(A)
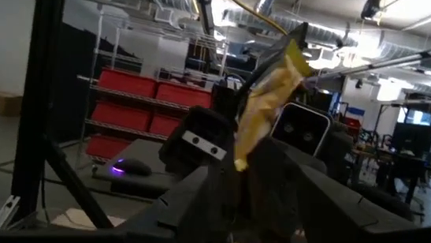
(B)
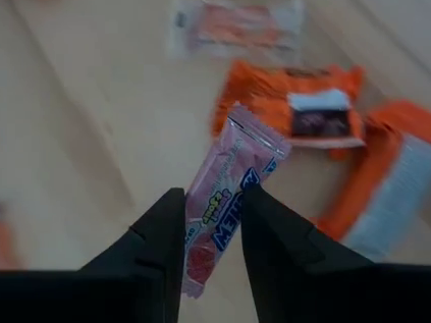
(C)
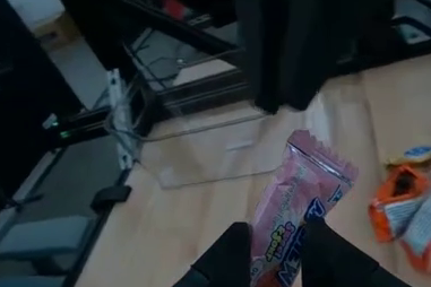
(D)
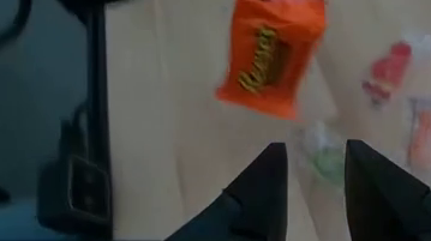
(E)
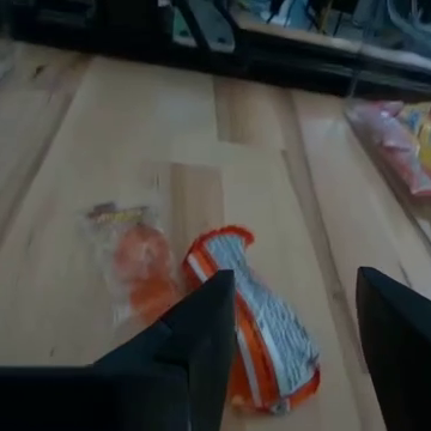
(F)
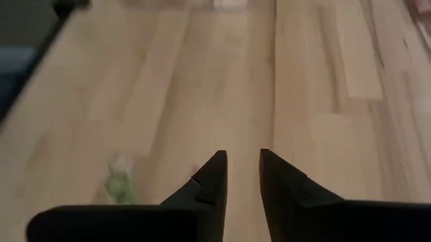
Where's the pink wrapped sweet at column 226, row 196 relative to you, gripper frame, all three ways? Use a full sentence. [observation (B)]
Relative to the gripper's fingertips, the pink wrapped sweet at column 226, row 196 is positioned 0.7 centimeters right, 0.1 centimeters up and 0.1 centimeters back.
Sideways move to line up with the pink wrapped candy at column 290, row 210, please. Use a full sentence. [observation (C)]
Seen from the wrist camera, the pink wrapped candy at column 290, row 210 is offset from the fingertips by 0.7 centimeters right.
